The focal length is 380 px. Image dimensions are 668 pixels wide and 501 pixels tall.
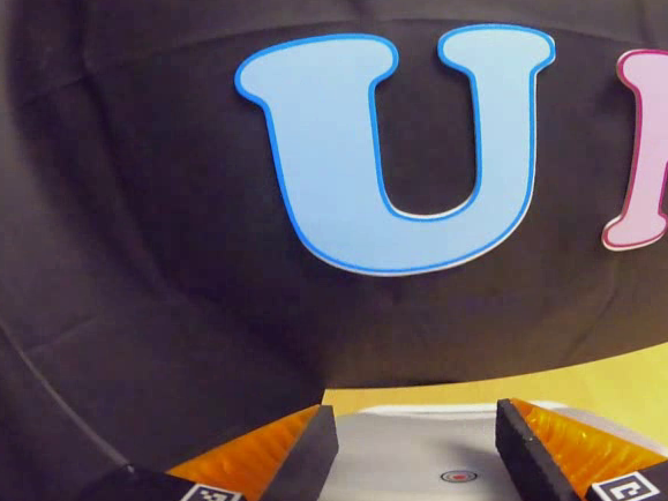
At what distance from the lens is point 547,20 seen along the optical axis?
0.282 metres

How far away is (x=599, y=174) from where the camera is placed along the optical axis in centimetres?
36.8

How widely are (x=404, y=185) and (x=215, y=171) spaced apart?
227 mm

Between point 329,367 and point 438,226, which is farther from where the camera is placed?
point 329,367

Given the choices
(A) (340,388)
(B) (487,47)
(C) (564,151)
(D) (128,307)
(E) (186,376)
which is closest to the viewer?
(B) (487,47)

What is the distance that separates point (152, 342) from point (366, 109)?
498 mm

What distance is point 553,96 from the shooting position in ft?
1.089

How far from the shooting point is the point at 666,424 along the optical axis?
36.1 centimetres

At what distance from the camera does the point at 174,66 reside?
0.353m

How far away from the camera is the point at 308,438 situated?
11.9cm

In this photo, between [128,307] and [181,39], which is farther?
[128,307]

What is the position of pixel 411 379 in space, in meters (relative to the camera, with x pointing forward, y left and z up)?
(0.622, -0.130, -0.266)

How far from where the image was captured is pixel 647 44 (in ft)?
0.841

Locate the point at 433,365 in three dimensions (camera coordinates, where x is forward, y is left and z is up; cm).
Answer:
(59.4, -16.3, -22.8)

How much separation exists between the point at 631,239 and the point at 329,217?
430mm

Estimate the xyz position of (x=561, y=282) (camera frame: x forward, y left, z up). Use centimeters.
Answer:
(46.5, -32.9, -5.8)

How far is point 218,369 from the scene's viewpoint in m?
0.599

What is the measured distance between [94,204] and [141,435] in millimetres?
439

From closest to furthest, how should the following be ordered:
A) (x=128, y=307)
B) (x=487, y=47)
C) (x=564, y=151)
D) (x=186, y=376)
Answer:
1. (x=487, y=47)
2. (x=564, y=151)
3. (x=128, y=307)
4. (x=186, y=376)

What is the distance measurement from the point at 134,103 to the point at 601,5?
1.900 feet

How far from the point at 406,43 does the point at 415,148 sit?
0.134 m

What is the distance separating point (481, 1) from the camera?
0.942ft

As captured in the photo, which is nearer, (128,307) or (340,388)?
(128,307)
